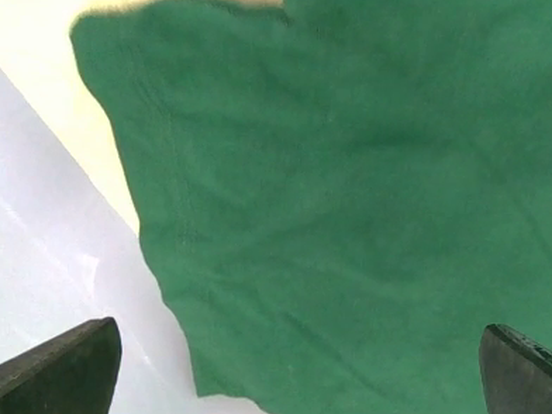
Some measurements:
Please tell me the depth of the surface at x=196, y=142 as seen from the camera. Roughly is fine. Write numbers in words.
twenty centimetres
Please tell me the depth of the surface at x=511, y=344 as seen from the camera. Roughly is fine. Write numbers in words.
twelve centimetres
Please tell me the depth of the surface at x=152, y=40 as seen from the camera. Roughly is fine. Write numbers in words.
eighteen centimetres
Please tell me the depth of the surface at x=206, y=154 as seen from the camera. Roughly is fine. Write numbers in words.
twenty centimetres
